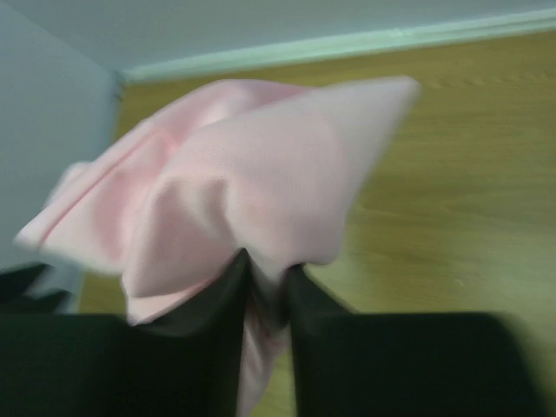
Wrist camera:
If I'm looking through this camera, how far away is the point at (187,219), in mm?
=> Approximately 131 mm
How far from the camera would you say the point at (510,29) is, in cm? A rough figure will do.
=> Approximately 44 cm
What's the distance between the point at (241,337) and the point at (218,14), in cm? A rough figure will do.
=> Approximately 57 cm
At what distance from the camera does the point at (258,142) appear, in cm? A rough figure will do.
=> Approximately 13 cm
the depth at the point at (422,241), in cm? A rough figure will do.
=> Approximately 43 cm
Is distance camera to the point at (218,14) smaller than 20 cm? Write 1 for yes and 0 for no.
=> 0
